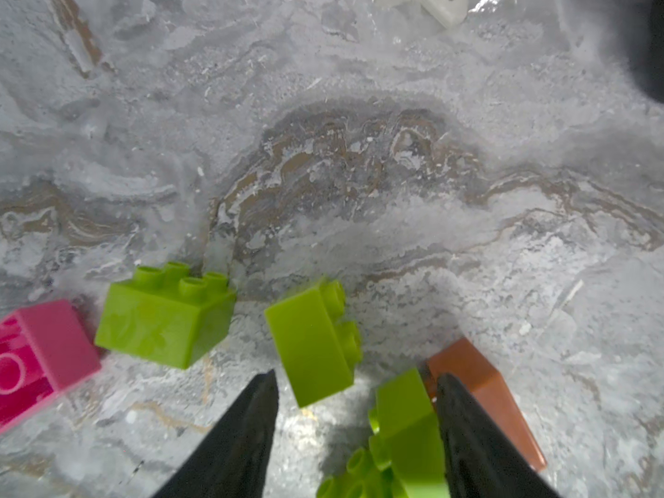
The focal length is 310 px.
Input: For alignment with the pink brick, would you move the gripper left or right? Answer in a sentence.
Output: The lateral correction needed for the pink brick is to the left.
Input: how much further forward from the jaw tips to the pink brick
Give it in m. Answer in a sentence.
Output: Measured along the approach axis, the fingertips are short of the pink brick by 0.018 metres.
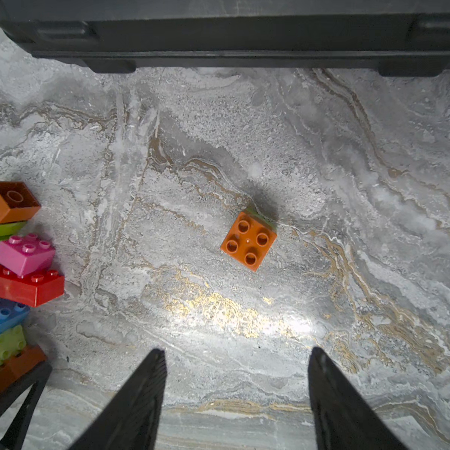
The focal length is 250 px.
Input: For alignment with the black case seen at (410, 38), would you move the gripper left or right? Answer in a sentence.
Output: The lateral correction needed for the black case is to the right.
Input: how much further forward from the jaw tips to the orange brick seen at (250, 238)
Give it in m. Answer in a sentence.
Output: Measured along the approach axis, the fingertips are short of the orange brick seen at (250, 238) by 0.098 metres.
